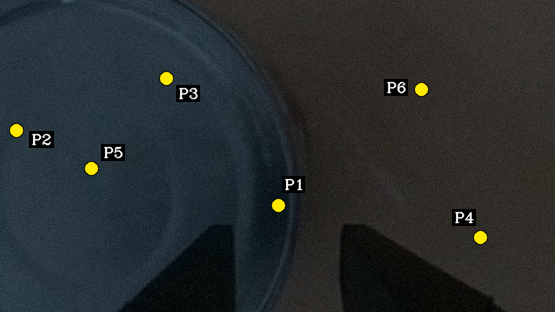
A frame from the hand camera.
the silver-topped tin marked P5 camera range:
0.132 meters
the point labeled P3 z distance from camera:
0.128 meters
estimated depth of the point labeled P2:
0.131 meters
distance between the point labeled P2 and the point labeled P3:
0.035 meters
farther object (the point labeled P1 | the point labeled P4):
the point labeled P4
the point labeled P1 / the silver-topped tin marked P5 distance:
0.041 meters
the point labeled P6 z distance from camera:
0.148 meters
